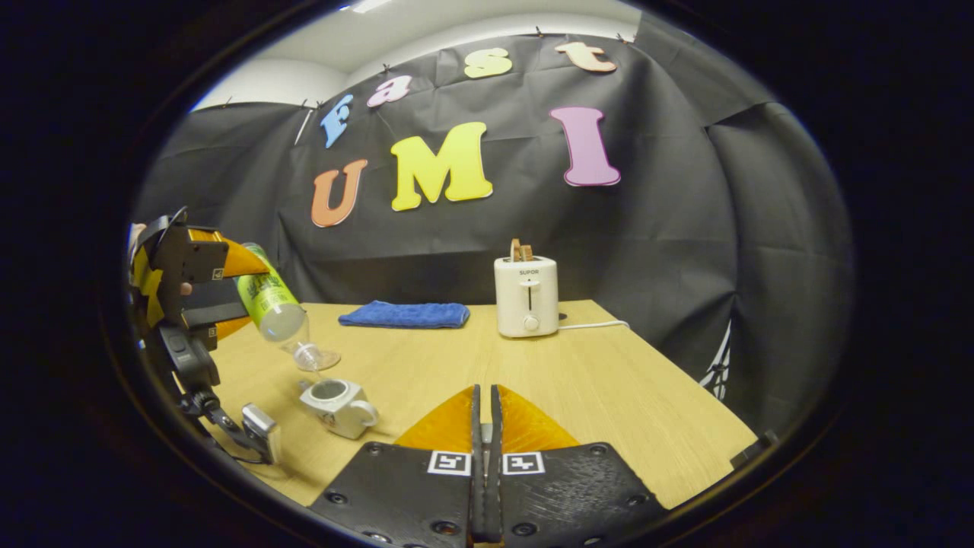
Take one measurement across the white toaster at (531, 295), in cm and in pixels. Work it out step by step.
Real size ≈ 11.8 cm
Endpoints: (496, 298), (558, 294)
Size in the image = √((558 - 496)² + (298 - 294)²) = 62 px
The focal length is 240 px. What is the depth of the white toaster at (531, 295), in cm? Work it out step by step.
Distance = focal length × real size / size in the image = 240 × 11.8 / 62 = 45.7 cm
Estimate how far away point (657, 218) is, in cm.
52.9
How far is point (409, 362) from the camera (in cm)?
37.4
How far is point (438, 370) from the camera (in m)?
0.35
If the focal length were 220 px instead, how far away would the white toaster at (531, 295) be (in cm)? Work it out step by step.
Distance = focal length × real size / size in the image = 220 × 11.8 / 62 = 41.9 cm
